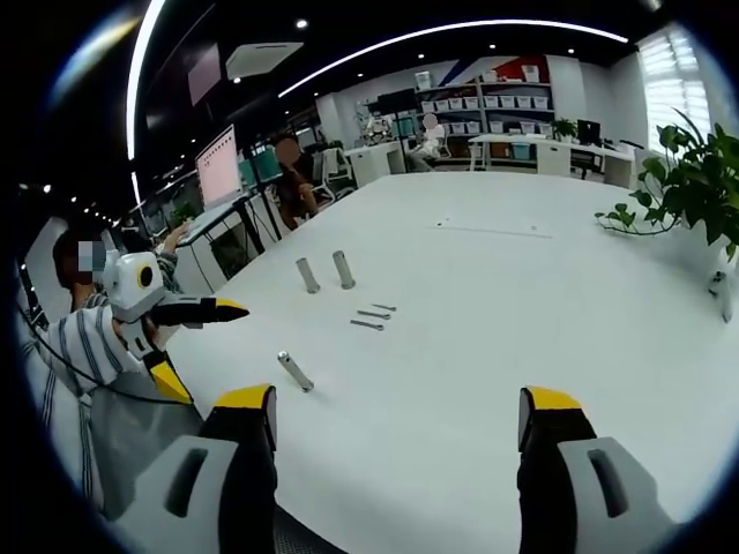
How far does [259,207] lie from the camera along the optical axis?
6.188 ft

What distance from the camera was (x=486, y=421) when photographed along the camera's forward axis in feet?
0.63

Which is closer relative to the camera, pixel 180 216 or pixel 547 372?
pixel 547 372

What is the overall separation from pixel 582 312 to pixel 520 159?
15.856 ft

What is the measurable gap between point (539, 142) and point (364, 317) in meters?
2.76

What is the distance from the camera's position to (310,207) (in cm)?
216.4

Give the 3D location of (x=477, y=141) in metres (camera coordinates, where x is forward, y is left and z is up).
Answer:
(2.411, -1.094, 1.684)

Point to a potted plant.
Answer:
[693,185]

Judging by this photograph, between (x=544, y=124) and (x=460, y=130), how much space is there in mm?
1813

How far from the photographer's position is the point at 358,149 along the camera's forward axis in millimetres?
3327

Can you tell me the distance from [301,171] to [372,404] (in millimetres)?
2316

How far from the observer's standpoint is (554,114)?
2939 millimetres

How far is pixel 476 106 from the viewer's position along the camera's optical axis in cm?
370.1

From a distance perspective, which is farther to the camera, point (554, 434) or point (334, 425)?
point (334, 425)

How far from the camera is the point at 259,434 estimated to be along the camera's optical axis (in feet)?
0.23

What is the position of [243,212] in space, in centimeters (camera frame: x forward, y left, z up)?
(80.5, 55.0, 27.1)

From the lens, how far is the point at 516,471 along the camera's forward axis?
0.463 ft

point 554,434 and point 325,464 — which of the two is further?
point 325,464
